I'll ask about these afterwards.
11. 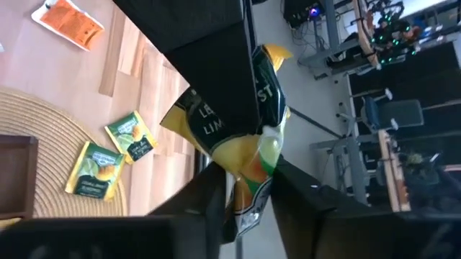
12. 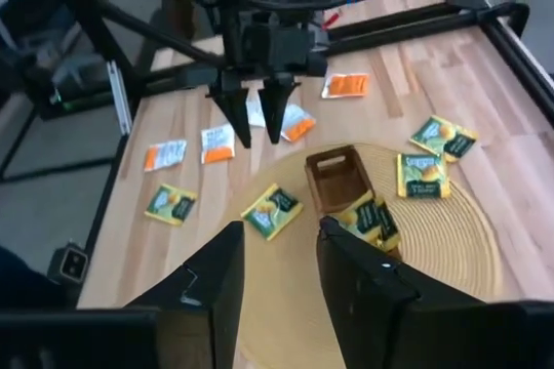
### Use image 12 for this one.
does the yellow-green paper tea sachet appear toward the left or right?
right

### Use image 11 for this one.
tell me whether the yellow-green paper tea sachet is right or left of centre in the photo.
left

